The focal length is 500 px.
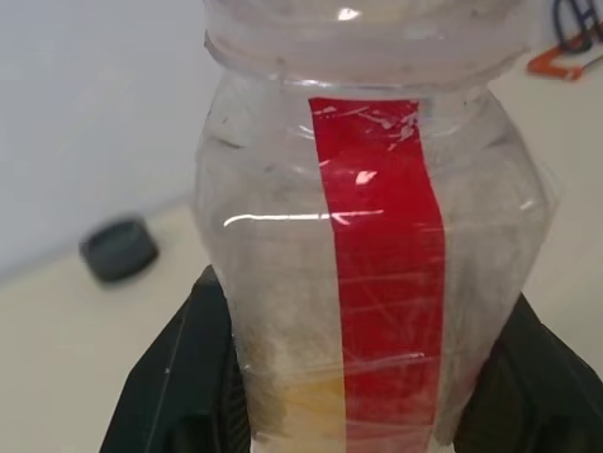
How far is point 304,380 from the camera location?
6.4 centimetres

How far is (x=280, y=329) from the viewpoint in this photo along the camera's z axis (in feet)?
0.205

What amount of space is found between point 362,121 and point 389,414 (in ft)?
0.126

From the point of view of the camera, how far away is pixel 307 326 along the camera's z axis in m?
0.061

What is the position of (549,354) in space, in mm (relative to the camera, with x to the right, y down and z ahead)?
(32, 16, 64)

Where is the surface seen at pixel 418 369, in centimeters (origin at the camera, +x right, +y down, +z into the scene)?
(1.5, 1.8, 6.3)

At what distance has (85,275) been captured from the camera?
0.448 metres

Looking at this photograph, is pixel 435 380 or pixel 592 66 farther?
pixel 592 66

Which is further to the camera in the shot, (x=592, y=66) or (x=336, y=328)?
(x=592, y=66)

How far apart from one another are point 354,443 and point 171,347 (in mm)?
28

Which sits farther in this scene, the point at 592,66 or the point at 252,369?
the point at 592,66

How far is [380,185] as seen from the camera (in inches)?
2.38

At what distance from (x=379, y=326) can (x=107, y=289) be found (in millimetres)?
400

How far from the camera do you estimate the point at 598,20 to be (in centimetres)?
58.0

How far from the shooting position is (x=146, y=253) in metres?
0.434

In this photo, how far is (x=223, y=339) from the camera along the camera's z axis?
66 millimetres

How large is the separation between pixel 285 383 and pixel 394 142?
1.34 inches

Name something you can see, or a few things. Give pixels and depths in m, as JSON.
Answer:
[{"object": "dark cap", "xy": [122, 250], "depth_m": 0.422}]
